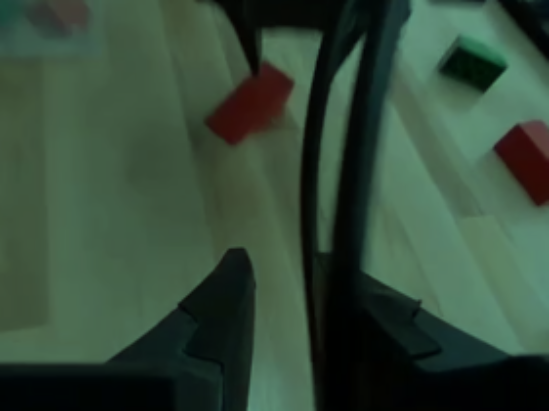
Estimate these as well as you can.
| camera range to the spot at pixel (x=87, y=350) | 211 mm |
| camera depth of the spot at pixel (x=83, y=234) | 240 mm |
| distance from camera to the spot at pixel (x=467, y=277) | 303 mm |
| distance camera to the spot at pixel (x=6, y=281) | 215 mm |
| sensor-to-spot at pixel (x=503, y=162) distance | 379 mm |
